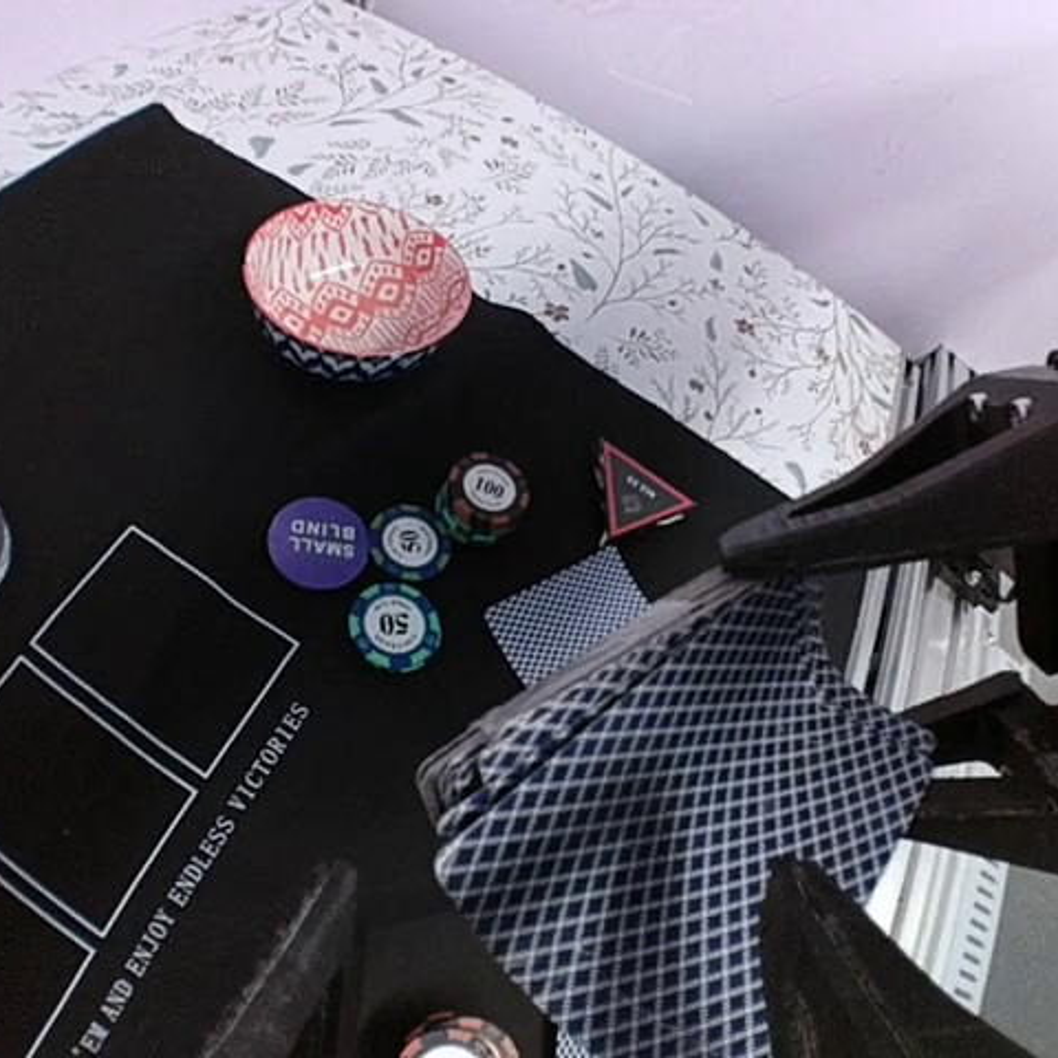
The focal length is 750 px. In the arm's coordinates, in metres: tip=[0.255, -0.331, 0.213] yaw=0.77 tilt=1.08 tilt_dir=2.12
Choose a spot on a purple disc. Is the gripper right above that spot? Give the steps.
Purple disc: pixel (316, 541)
Where the gripper would land: (360, 932)
Offset right in the picture ~ -0.039 m
Offset up in the picture ~ 0.166 m
Picture right, in the arm's axes = (cos(yaw), sin(yaw)) = (cos(0.77), sin(0.77)) = (0.718, 0.696)
Picture up, in the arm's axes = (-sin(yaw), cos(yaw)) = (-0.696, 0.718)
Move = offset right * picture right + offset up * picture up = -0.039 * (0.718, 0.696) + 0.166 * (-0.696, 0.718) = (-0.144, 0.092) m
New position = tip + move = (0.255, -0.331) + (-0.144, 0.092) = (0.111, -0.239) m
Length of the move = sqrt((-0.144)**2 + 0.092**2) = 0.171 m
Lined up (within 0.02 m)? 0.171 >= 0.02, so no
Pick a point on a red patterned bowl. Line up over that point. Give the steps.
Red patterned bowl: pixel (355, 285)
Where the gripper would land: (360, 932)
Offset right in the picture ~ -0.051 m
Offset up in the picture ~ 0.324 m
Picture right, in the arm's axes = (cos(yaw), sin(yaw)) = (cos(0.77), sin(0.77)) = (0.718, 0.696)
Picture up, in the arm's axes = (-sin(yaw), cos(yaw)) = (-0.696, 0.718)
Move = offset right * picture right + offset up * picture up = -0.051 * (0.718, 0.696) + 0.324 * (-0.696, 0.718) = (-0.262, 0.197) m
New position = tip + move = (0.255, -0.331) + (-0.262, 0.197) = (-0.007, -0.134) m
Length of the move = sqrt((-0.262)**2 + 0.197**2) = 0.328 m
Lined up before moving (within 0.02 m)? 0.328 >= 0.02, so no
